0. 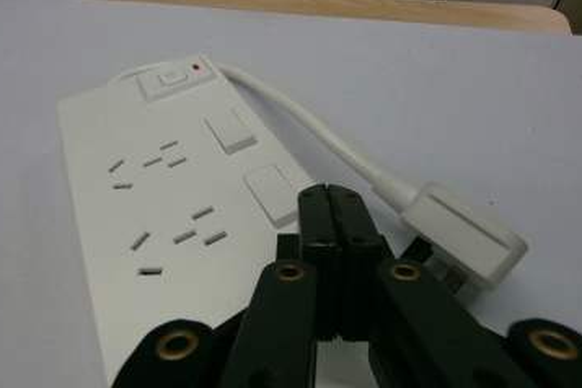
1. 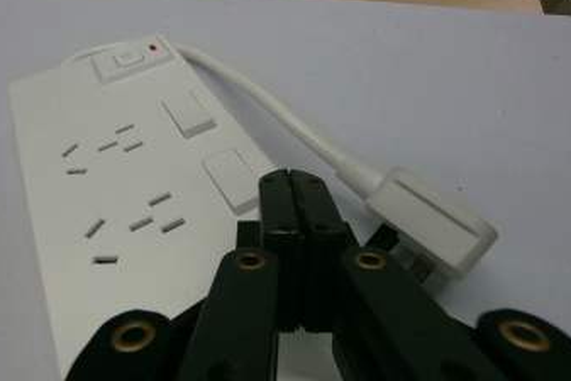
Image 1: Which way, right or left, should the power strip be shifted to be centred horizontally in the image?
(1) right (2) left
1
